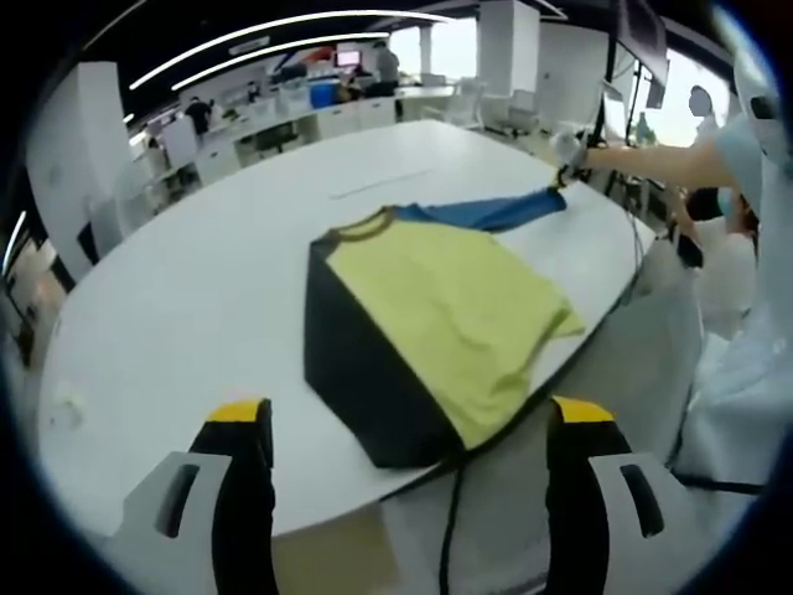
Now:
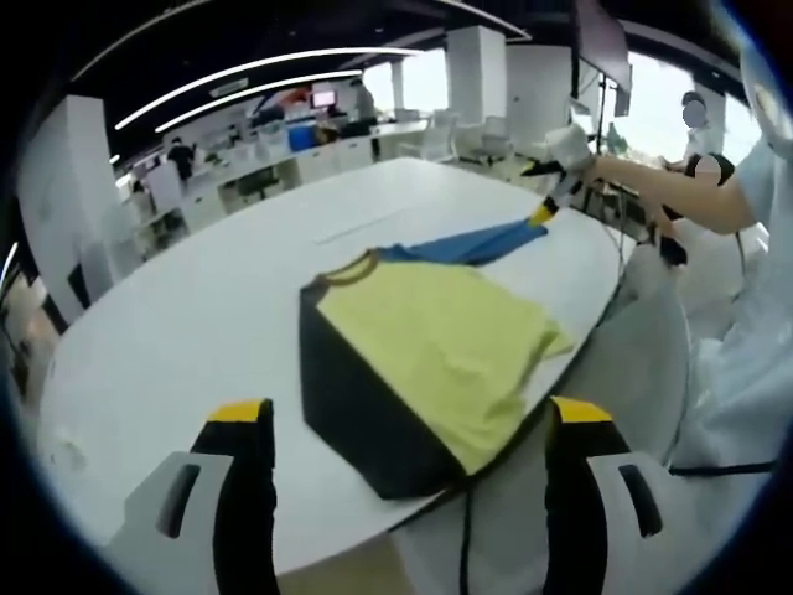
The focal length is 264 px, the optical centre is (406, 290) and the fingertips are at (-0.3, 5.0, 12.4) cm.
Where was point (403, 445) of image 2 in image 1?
[404, 412]
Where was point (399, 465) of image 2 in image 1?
[398, 434]
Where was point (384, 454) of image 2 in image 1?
[384, 420]
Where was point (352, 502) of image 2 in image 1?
[347, 468]
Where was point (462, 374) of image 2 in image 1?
[472, 344]
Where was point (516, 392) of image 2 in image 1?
[523, 368]
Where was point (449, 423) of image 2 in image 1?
[453, 394]
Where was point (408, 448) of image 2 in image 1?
[409, 415]
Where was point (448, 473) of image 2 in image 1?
[448, 445]
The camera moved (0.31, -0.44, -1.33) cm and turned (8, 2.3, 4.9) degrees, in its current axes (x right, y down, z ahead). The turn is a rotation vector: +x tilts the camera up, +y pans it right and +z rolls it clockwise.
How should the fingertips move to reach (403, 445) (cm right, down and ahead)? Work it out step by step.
Match in image 1: (404, 412)
Lens distortion: too large to triangulate
Depth ≈ 24.3 cm
Right of the camera ≈ -0.4 cm
Down from the camera ≈ 16.3 cm
From the fingertips = (right, down, depth) - fingertips = (-0.4, 16.3, 24.3) - (-0.3, 5.0, 12.4) = (-0.1, 11.3, 11.9) cm
Would closing now pinch that exact spot? no
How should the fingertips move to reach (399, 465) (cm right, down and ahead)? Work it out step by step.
Match in image 1: (398, 434)
Lens distortion: too large to triangulate
Depth ≈ 22.6 cm
Right of the camera ≈ -0.7 cm
Down from the camera ≈ 17.8 cm
From the fingertips = (right, down, depth) - fingertips = (-0.7, 17.8, 22.6) - (-0.3, 5.0, 12.4) = (-0.4, 12.8, 10.2) cm
Would closing now pinch that exact spot? no
